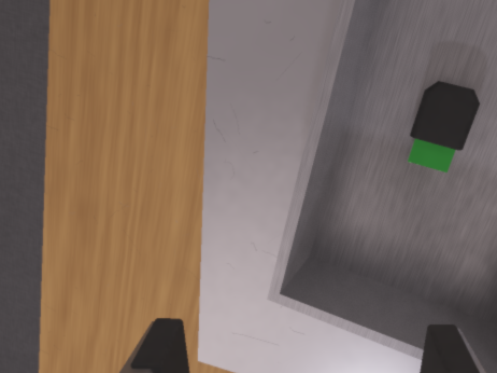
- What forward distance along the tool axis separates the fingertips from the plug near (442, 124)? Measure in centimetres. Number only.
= 13.5
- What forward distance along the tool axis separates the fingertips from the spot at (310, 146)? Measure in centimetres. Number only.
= 10.9
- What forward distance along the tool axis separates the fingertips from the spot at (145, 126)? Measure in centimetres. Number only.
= 20.9
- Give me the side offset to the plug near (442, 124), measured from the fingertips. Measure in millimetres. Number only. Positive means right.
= 72
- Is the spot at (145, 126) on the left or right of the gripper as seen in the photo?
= left
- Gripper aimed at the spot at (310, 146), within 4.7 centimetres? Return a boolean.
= true
